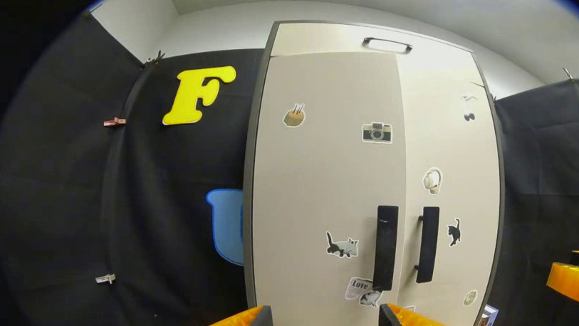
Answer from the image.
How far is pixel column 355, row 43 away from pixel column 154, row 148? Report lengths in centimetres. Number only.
83.3
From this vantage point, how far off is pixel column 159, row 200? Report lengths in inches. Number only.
30.7
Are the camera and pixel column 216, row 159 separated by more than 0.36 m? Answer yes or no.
Yes.
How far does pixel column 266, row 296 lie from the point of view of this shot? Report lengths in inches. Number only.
12.6
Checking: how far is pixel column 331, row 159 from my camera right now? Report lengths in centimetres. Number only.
36.2
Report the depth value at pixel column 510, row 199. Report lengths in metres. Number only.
0.585
